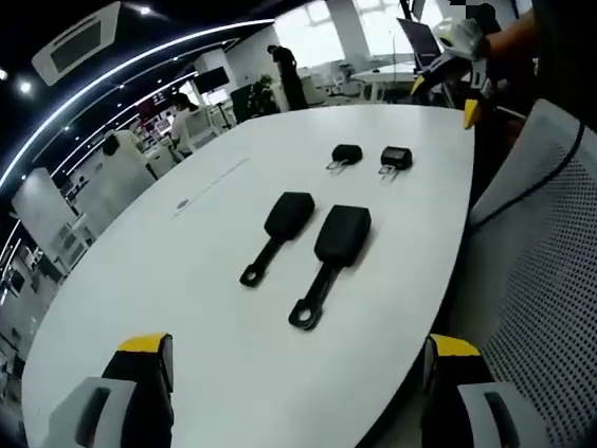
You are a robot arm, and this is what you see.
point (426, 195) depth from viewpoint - 28.3 cm
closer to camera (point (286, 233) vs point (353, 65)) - Point (286, 233)
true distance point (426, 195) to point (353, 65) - 447.4 cm
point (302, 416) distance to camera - 13.8 cm
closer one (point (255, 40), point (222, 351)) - Point (222, 351)
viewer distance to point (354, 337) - 18.2 cm
